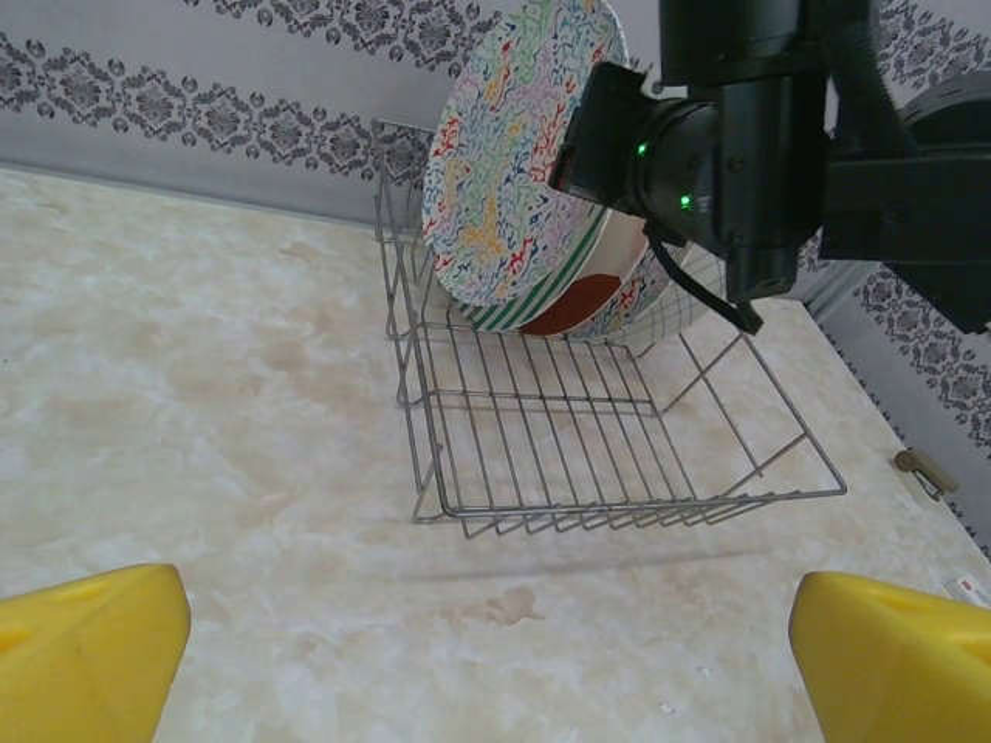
For this image, determine the depth of the plate at [500, 231]. Answer in millimetres. A rough figure will do.

515 mm.

Could you tell me how far to the left or right the plate at [500, 231] is from the fingers, in millimetres? A rough figure will do.

9 mm to the right.

